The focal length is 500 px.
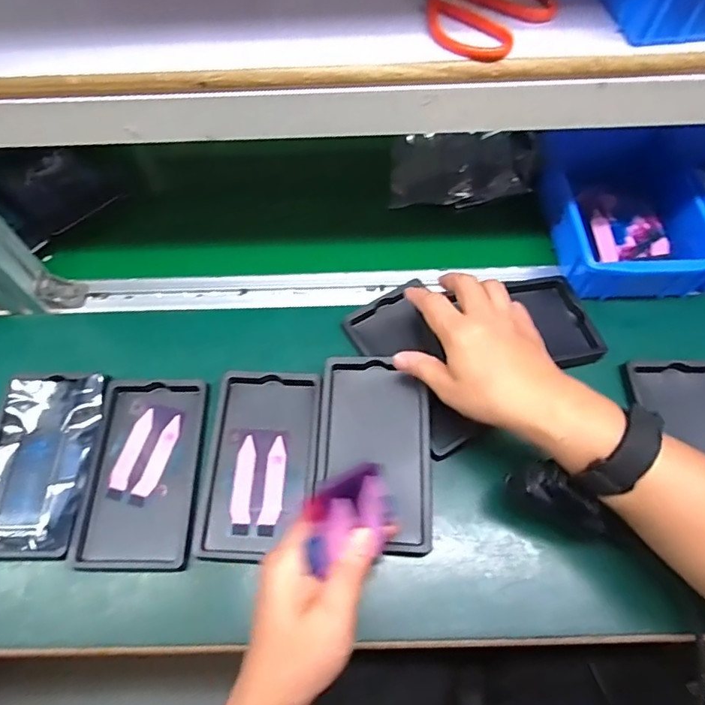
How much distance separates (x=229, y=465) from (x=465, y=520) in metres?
0.20

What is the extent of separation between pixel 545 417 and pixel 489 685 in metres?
0.28

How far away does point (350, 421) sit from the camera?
1.456ft

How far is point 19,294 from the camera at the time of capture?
470 millimetres

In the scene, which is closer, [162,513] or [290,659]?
[290,659]

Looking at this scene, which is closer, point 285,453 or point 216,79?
point 216,79

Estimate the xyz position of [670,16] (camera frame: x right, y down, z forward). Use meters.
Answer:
(0.204, -0.217, 0.326)

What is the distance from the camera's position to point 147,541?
402 millimetres

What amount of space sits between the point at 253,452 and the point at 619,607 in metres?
0.31

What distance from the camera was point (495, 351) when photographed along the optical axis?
36.2cm

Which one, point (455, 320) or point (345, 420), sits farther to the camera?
point (345, 420)

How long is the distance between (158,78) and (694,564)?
0.48 m

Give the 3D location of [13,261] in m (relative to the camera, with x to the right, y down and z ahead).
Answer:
(-0.314, -0.084, 0.451)

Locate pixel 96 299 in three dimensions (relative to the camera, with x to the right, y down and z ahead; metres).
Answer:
(-0.268, -0.055, 0.515)

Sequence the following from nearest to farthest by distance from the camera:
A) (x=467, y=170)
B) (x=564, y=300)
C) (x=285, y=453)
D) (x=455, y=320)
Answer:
(x=455, y=320), (x=285, y=453), (x=564, y=300), (x=467, y=170)

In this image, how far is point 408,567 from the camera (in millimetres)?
403

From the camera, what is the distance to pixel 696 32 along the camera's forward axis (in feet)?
1.11

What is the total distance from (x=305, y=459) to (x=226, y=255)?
342 millimetres

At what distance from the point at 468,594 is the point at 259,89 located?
0.40 metres

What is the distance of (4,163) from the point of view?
583mm

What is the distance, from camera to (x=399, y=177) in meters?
0.60

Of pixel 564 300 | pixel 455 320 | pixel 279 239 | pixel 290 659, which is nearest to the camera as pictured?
pixel 290 659

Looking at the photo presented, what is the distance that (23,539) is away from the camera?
402 millimetres
